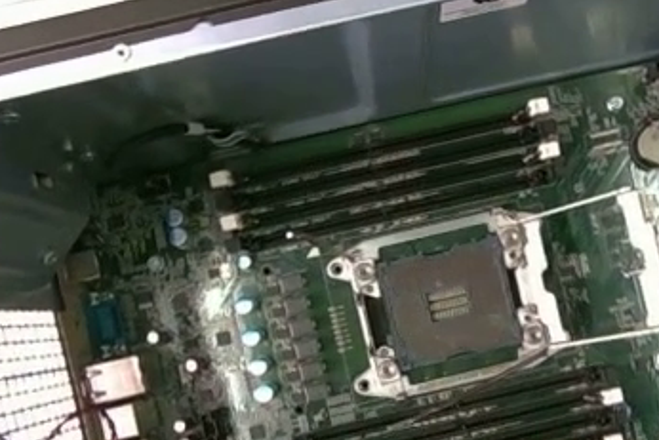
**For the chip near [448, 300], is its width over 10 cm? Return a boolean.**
False

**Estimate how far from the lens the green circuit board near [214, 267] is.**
35.2 cm.

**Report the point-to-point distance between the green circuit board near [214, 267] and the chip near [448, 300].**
11.0 cm.

